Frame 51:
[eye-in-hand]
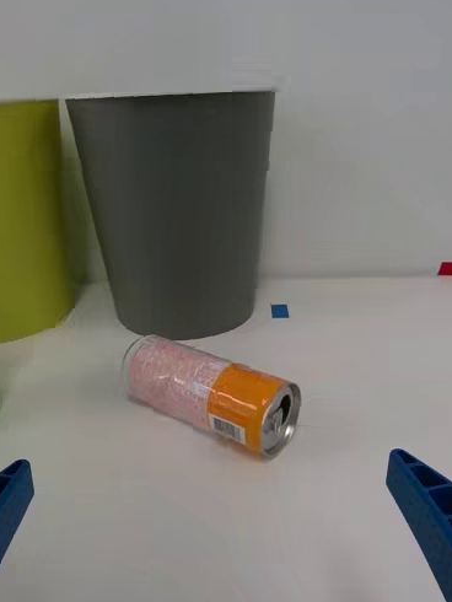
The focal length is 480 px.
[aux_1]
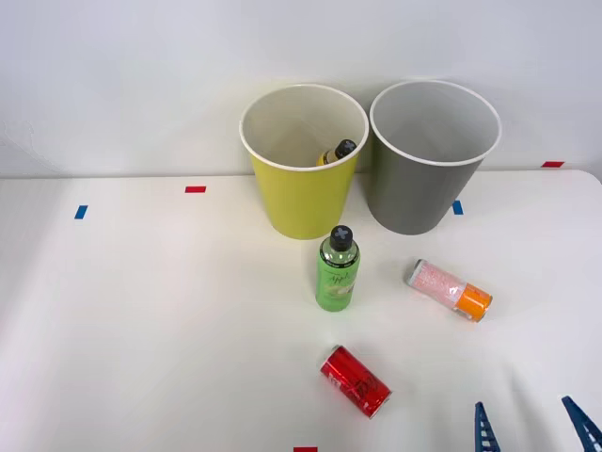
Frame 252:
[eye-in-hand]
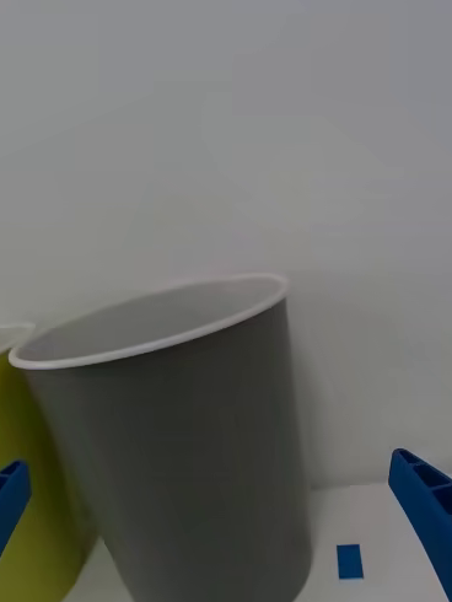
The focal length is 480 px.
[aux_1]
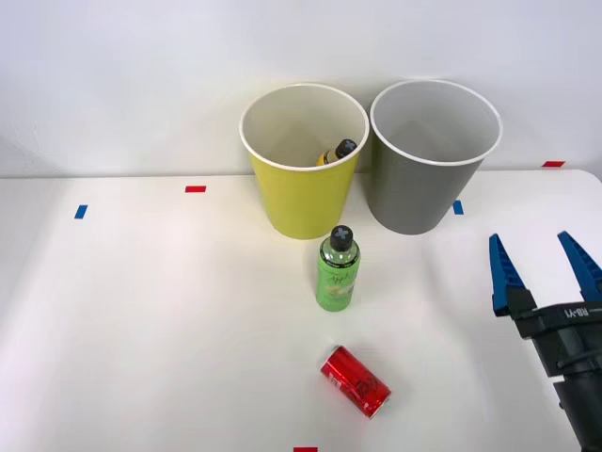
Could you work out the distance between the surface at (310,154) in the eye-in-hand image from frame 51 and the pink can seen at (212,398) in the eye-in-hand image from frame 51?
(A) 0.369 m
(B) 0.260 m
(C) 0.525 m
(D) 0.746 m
(A) 0.369 m

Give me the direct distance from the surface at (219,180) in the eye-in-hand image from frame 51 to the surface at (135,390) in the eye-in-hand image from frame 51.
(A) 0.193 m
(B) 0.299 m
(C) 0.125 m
(A) 0.193 m

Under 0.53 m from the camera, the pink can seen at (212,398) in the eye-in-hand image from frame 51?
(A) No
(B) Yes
(B) Yes

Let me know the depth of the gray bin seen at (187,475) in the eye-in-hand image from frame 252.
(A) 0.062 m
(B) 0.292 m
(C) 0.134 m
(B) 0.292 m

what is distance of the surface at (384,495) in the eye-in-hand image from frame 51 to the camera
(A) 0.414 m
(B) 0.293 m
(B) 0.293 m

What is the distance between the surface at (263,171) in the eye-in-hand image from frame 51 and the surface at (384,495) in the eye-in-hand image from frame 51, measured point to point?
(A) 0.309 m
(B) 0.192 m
(A) 0.309 m

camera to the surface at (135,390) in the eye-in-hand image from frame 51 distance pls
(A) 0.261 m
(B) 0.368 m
(B) 0.368 m

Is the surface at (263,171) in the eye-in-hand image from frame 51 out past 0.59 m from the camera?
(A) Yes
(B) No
(B) No

